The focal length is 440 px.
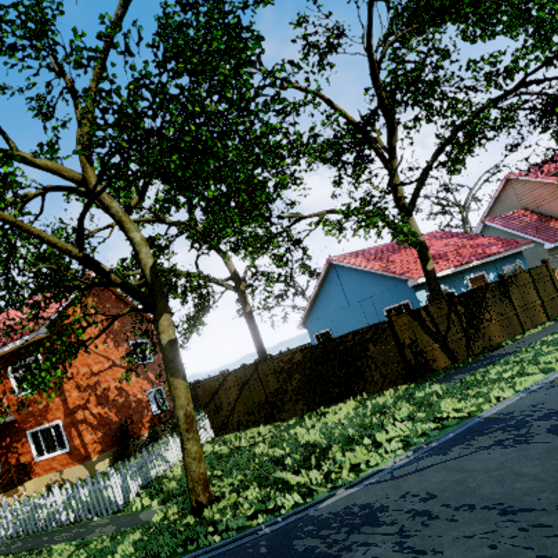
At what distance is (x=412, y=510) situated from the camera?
6.40 m

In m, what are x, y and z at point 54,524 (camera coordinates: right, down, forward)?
(-6.39, 6.99, 11.10)

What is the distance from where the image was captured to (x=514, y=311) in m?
20.0

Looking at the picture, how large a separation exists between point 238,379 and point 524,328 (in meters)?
12.1

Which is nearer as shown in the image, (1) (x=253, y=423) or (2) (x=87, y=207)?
(2) (x=87, y=207)

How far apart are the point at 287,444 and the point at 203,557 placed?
543cm

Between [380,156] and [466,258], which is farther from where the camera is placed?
[466,258]

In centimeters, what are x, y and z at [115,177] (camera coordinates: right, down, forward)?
(-315, -189, 833)

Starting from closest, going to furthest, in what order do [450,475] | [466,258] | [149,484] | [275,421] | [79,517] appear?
[450,475] → [79,517] → [149,484] → [275,421] → [466,258]

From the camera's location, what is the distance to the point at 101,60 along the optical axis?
21.6ft

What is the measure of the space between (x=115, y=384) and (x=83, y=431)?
374 centimetres

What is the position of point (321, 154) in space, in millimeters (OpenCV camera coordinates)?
(1733, -5569, 21643)

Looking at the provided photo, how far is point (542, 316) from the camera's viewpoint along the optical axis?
20.9 m

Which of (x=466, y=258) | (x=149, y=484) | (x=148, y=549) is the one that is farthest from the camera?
(x=466, y=258)

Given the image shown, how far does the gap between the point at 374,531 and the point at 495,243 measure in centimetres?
2674

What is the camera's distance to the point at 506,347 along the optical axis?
17.8m

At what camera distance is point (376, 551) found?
216 inches

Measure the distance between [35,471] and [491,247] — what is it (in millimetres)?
27595

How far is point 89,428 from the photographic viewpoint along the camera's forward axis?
59.3 feet

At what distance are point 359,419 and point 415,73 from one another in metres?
12.2

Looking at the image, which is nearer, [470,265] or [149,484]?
[149,484]

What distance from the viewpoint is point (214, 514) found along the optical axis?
8.33 meters

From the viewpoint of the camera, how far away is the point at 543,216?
3611 centimetres
